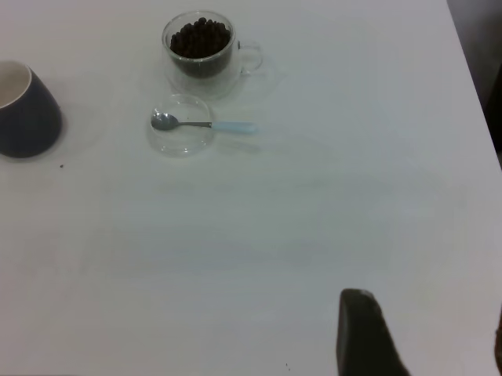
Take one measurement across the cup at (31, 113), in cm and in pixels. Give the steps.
Actual size: about 10.2 cm
Edge pixels: (31, 70), (31, 157)
Size in pixels = 157 - 70 = 87 px
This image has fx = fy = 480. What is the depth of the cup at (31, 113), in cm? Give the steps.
Depth = focal length * actual size / size in pixels = 480 * 10.2 / 87 = 56.3 cm
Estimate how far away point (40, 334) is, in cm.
45.8
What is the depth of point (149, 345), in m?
0.449
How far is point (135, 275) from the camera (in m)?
0.484
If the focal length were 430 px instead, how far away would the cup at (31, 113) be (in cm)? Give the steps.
Depth = focal length * actual size / size in pixels = 430 * 10.2 / 87 = 50.4 cm
